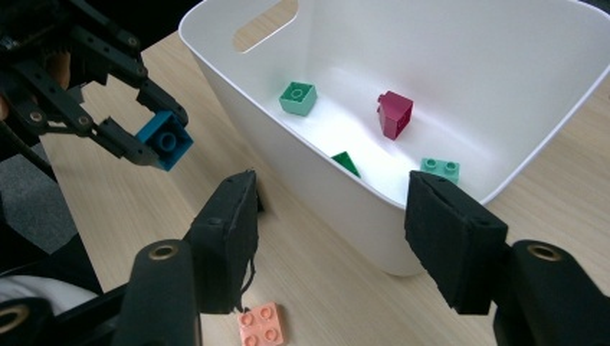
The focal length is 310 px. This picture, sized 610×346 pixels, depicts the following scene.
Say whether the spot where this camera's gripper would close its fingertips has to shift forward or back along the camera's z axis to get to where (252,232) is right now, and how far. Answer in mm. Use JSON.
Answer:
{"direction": "back", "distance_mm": 18}

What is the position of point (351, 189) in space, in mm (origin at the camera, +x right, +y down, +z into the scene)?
(24, 9, 158)

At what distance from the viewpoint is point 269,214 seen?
312mm

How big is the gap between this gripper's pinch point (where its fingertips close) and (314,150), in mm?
52

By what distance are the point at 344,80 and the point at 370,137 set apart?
92 millimetres

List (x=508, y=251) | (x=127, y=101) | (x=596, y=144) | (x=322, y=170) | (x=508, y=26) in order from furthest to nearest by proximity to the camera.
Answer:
(x=127, y=101) > (x=596, y=144) > (x=508, y=26) > (x=322, y=170) > (x=508, y=251)

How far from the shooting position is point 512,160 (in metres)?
0.270

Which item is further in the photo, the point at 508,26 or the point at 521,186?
the point at 521,186

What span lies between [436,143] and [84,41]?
30.7 centimetres

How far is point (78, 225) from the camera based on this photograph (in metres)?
0.339

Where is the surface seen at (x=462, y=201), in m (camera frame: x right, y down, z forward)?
(0.038, 0.007, 0.076)

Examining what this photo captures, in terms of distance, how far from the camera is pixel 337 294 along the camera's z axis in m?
0.263

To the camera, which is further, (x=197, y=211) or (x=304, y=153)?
(x=197, y=211)

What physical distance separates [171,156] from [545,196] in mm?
321

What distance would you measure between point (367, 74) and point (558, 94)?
0.638 feet

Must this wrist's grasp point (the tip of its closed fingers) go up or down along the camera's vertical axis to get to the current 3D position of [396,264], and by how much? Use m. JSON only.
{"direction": "down", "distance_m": 0.056}

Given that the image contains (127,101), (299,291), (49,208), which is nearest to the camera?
(299,291)

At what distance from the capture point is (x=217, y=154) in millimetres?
361

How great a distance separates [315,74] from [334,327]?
282 millimetres

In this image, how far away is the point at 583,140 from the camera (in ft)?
0.990

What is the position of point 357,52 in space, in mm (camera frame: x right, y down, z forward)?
(61, -138, 360)

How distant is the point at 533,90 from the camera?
0.765 feet

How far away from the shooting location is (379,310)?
0.827 ft

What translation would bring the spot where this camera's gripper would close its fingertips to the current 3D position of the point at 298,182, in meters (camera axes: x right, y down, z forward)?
(-0.013, 0.001, 0.132)

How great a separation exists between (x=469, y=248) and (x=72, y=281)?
0.451m

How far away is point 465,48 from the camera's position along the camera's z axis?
0.262 m

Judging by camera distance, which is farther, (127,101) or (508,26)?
(127,101)
